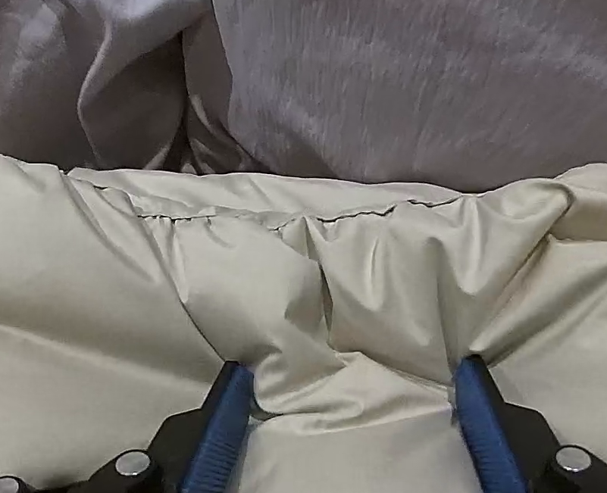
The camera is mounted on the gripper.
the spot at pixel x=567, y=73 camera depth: 110 mm
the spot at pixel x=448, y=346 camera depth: 108 mm
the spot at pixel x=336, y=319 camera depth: 111 mm
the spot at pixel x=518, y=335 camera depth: 102 mm
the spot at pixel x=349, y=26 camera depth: 131 mm
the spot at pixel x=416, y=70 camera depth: 130 mm
